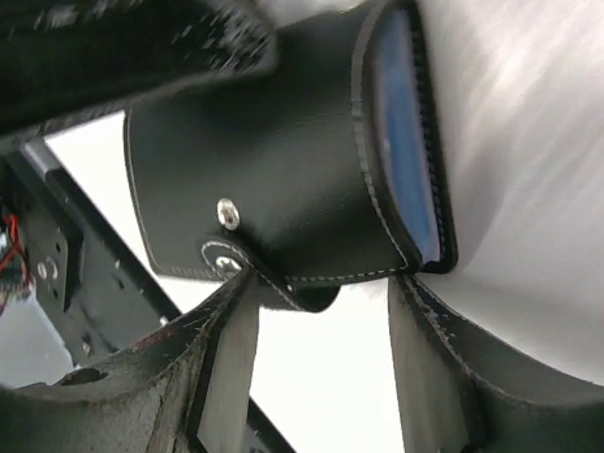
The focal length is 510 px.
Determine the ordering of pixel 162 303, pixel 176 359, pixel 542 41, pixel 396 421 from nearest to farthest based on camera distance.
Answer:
pixel 176 359, pixel 542 41, pixel 396 421, pixel 162 303

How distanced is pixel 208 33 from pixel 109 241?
0.184m

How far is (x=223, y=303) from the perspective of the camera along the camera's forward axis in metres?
0.112

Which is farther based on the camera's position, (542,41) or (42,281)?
(42,281)

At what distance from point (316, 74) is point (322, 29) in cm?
1.3

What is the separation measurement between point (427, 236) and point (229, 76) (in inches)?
2.58

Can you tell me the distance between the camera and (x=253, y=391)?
0.224m

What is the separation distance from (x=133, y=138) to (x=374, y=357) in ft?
0.349

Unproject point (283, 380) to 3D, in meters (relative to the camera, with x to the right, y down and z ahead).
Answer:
(-0.007, 0.061, 0.206)

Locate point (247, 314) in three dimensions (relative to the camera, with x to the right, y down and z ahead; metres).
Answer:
(-0.013, 0.021, 0.125)

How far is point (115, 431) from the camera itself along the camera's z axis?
5.0 cm

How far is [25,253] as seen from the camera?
1.140 feet

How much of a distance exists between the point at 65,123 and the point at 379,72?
0.242 feet

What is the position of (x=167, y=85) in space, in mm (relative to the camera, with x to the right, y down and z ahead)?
(-33, -35, 128)

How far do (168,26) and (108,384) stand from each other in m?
0.085

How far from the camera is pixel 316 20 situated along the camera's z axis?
0.131 m

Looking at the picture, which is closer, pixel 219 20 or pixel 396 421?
pixel 219 20

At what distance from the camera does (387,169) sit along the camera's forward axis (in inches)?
4.63

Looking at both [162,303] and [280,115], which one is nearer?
[280,115]

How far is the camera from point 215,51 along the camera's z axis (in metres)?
0.127

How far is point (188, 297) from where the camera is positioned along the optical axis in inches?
9.45

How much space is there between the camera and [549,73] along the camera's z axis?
105mm

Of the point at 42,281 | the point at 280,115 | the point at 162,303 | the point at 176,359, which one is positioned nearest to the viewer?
the point at 176,359
